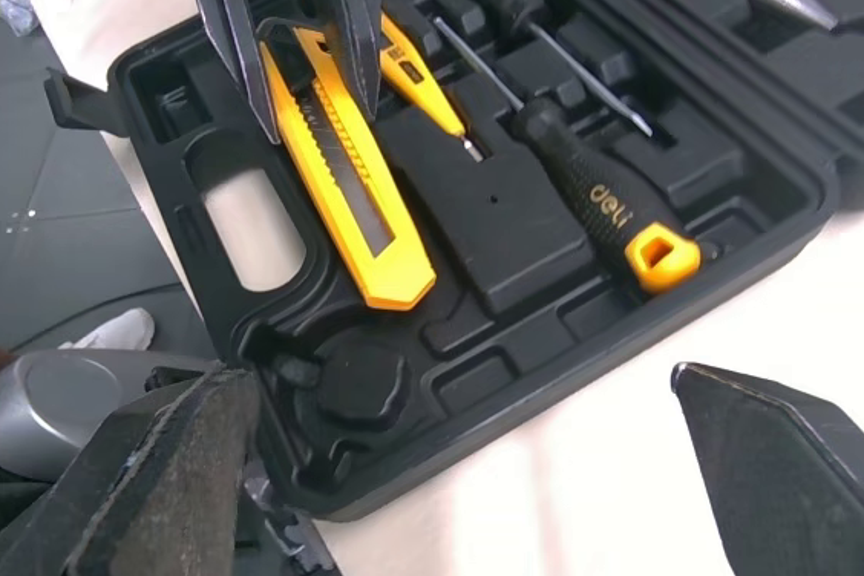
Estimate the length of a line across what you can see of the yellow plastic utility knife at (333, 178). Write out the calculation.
Physical span ≈ 2.7 cm
Endpoints: (308, 191), (380, 155)
Span in pixels = √((380 − 308)² + (191 − 155)²) = 80 px
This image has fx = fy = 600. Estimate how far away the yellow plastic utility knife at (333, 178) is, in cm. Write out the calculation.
Depth = focal length × physical span / span in pixels = 600 × 2.7 / 80 = 20.2 cm
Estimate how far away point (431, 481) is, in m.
0.192
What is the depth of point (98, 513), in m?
0.058
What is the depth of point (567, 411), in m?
0.196
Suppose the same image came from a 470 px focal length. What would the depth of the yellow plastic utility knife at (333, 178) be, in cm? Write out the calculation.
Depth = focal length × physical span / span in pixels = 470 × 2.7 / 80 = 15.9 cm
